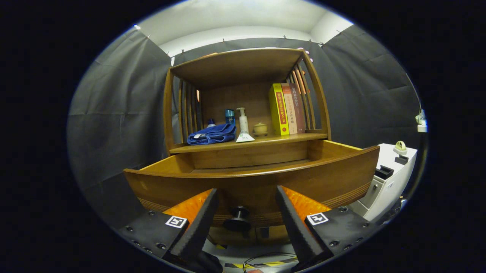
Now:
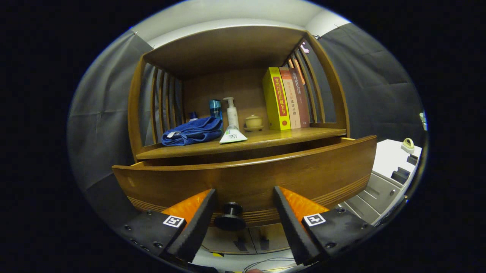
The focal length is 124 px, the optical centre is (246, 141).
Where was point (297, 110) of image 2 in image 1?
[294, 119]
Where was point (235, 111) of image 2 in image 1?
[246, 119]
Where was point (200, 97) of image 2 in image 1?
[217, 105]
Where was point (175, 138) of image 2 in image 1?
[200, 138]
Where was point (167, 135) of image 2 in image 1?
[193, 136]
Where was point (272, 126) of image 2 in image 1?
[275, 131]
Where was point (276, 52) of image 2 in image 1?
[279, 69]
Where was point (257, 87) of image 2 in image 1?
[263, 99]
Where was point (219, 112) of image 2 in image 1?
[233, 119]
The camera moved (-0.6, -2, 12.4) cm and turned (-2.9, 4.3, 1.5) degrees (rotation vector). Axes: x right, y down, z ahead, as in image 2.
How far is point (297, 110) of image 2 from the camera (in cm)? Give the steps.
Match in image 1: (294, 119)
Lens distortion: too large to triangulate
Estimated depth: about 38.2 cm
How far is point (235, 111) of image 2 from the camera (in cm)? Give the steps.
Match in image 1: (246, 119)
Lens distortion: too large to triangulate
Estimated depth: about 52.0 cm
